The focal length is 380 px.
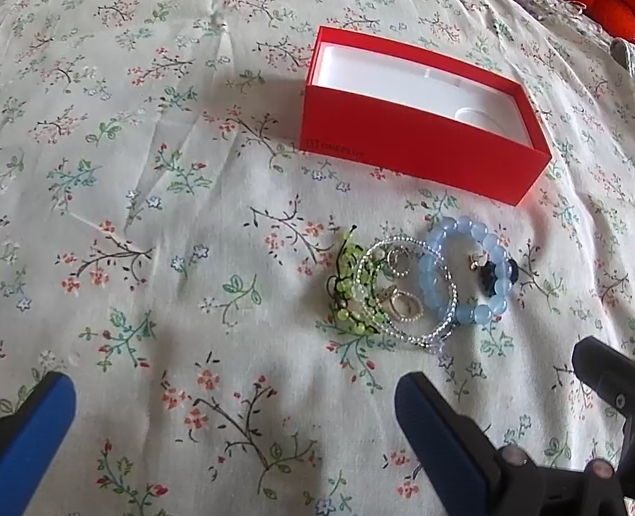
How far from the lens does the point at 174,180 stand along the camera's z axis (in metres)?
0.23

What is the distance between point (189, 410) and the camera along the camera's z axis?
0.532ft

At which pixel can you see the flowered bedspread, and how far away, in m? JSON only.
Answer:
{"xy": [125, 141], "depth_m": 0.239}

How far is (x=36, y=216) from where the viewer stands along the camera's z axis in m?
0.20

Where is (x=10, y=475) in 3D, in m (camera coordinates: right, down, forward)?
(-0.063, 0.048, 0.051)

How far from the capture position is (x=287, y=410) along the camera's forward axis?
0.17m

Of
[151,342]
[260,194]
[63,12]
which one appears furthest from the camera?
[63,12]

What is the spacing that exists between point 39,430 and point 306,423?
123 mm

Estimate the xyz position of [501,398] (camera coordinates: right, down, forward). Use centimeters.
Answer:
(10.7, 7.5, 18.5)

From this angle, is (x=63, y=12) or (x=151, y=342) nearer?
(x=151, y=342)

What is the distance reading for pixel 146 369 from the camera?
169mm

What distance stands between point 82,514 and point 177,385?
0.09m

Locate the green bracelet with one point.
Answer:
(350, 292)

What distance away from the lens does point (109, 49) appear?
29.4 cm

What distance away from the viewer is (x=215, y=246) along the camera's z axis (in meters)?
0.21

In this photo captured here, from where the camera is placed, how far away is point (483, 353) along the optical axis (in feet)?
0.66

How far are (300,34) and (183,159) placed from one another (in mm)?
200

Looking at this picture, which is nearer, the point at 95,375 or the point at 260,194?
the point at 95,375

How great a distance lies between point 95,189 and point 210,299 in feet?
0.37
